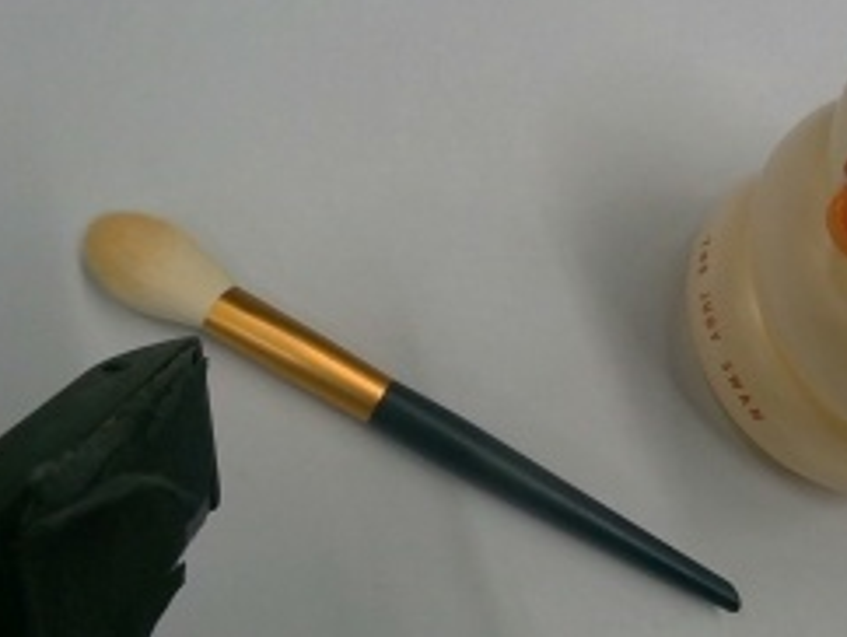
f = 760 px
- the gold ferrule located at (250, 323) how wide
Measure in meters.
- 0.013 metres
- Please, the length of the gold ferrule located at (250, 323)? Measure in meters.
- 0.045 metres
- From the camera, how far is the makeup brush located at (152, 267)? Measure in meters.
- 0.179 metres
